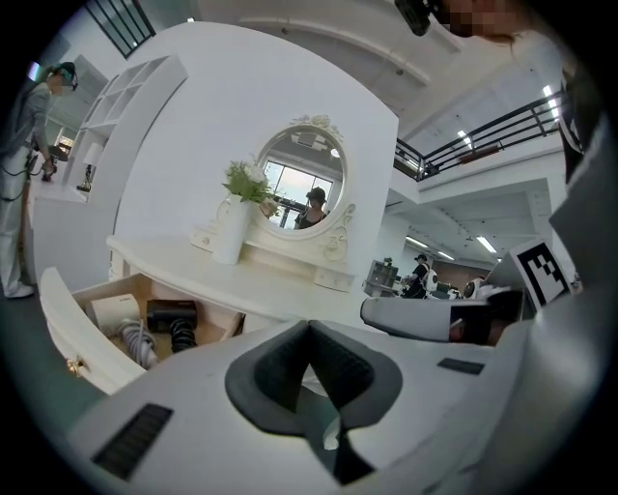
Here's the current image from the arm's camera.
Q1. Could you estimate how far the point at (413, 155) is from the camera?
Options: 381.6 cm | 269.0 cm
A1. 269.0 cm

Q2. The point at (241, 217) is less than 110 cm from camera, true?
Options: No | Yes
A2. Yes

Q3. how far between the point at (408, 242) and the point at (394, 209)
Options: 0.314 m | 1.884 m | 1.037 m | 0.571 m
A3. 1.884 m

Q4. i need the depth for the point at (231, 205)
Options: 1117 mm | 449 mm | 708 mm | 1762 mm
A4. 449 mm

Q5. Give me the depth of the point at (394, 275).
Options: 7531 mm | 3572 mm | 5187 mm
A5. 3572 mm

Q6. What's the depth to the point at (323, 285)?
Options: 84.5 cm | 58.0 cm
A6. 58.0 cm

